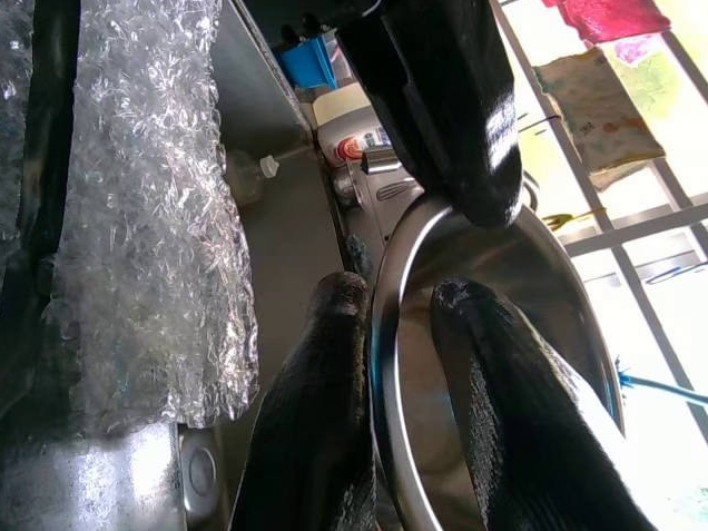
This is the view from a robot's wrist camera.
- depth reading for point (253, 36): 19.2 inches
- point-to-point distance point (128, 80)–point (253, 36): 15.1 inches
- depth order point (504, 387) vs point (55, 205) - farther: point (55, 205)
